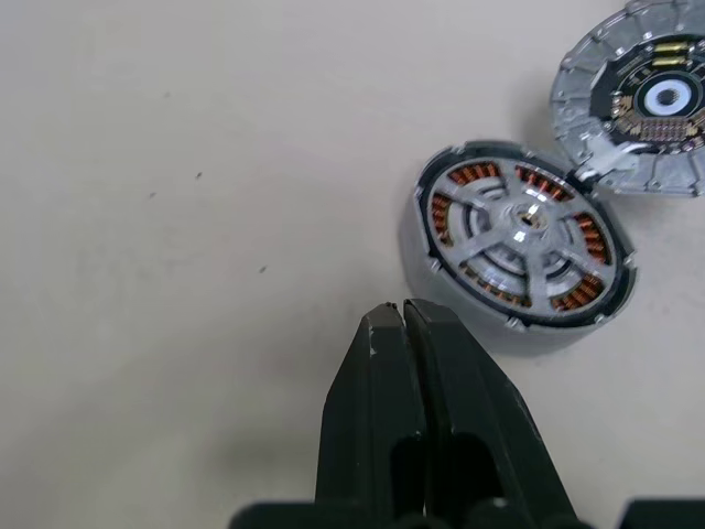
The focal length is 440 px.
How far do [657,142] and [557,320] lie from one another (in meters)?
0.091

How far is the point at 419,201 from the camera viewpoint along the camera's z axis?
0.174 metres

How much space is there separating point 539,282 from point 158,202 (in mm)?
148

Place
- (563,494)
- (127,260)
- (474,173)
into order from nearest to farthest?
1. (563,494)
2. (127,260)
3. (474,173)

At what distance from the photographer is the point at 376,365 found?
0.072 m

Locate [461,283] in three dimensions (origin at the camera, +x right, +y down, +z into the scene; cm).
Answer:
(3.9, 0.6, 15.7)

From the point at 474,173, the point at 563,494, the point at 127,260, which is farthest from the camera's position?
the point at 474,173

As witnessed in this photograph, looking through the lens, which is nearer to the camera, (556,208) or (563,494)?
(563,494)

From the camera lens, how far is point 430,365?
0.071 m

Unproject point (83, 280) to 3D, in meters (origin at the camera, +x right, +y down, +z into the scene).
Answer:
(-0.092, 0.004, 0.148)

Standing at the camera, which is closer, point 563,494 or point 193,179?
point 563,494

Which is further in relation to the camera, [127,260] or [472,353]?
[127,260]

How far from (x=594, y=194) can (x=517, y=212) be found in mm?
39

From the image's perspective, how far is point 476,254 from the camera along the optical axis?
0.163 m

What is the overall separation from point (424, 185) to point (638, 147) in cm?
9.3

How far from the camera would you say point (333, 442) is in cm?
6.3

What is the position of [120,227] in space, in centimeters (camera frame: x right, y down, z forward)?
(-8.6, -1.5, 16.0)

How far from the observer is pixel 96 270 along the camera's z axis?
0.150 meters

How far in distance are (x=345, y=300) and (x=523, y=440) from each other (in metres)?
0.104

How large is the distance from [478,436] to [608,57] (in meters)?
0.189

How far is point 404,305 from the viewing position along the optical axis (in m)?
0.098

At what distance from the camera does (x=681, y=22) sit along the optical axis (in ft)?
0.558

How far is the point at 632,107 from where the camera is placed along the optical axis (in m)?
0.182
